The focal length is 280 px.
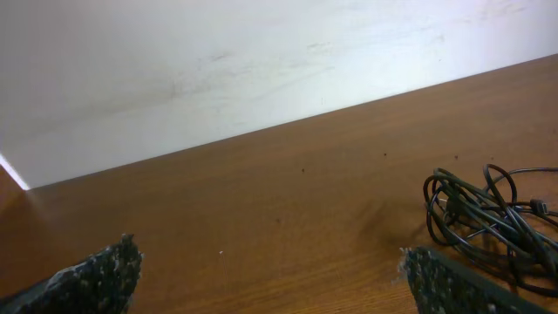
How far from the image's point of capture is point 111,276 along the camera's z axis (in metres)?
0.079

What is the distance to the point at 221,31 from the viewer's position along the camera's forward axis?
1.765 ft

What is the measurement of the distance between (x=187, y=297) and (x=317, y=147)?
314mm

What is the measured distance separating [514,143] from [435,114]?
0.466 ft

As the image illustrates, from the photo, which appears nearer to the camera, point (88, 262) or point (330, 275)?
point (88, 262)

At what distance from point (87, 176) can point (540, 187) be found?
79.0cm

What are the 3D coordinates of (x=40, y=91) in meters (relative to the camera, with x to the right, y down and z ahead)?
(-0.475, -0.132, 0.556)

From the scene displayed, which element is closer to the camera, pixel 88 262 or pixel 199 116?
pixel 88 262

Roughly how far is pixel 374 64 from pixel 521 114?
0.889ft

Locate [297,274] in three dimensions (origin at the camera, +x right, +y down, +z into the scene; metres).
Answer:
(0.019, 0.121, 0.292)

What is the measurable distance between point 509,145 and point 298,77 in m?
0.378

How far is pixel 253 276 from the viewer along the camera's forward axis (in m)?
0.302

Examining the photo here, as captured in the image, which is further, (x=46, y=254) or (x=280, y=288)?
(x=46, y=254)

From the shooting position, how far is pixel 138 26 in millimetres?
520

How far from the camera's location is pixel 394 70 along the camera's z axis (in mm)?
606

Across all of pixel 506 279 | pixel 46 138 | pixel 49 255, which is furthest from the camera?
pixel 46 138

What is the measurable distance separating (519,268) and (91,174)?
2.476 feet

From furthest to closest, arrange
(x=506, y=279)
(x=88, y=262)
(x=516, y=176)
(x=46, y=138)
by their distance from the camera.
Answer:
(x=46, y=138) → (x=516, y=176) → (x=506, y=279) → (x=88, y=262)

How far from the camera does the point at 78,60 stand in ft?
1.764

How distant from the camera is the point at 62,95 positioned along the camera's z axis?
0.565 metres

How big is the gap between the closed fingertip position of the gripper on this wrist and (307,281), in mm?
210

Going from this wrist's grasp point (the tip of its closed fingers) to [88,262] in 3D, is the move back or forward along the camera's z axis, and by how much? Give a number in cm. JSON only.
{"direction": "back", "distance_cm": 2.2}

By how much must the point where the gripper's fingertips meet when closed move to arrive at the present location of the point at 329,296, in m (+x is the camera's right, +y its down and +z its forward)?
(0.047, 0.096, 0.168)

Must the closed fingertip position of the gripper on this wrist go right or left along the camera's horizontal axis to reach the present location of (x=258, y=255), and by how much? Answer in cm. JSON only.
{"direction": "left", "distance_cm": 2.3}

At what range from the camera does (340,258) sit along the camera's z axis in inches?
11.66

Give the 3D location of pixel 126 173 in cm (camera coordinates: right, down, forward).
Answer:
(-32.5, 3.3, 60.0)

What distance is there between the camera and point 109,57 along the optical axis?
1.769 ft
